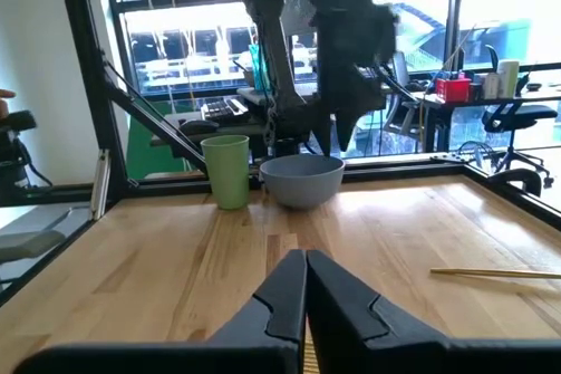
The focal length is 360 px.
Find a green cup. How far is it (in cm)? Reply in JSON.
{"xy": [226, 146], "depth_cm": 61.6}
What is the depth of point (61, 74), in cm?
309.6
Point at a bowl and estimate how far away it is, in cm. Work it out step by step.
Position in the image: (298, 194)
Opposite edges: (264, 181), (340, 181)
Span in pixels = 340 − 264 = 76 px
Actual span ≈ 13.0 cm
Distance = focal length × actual span ÷ span in pixels = 360 × 13.0 ÷ 76 = 61.6 cm
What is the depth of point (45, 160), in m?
3.30
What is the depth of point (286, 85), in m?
0.69
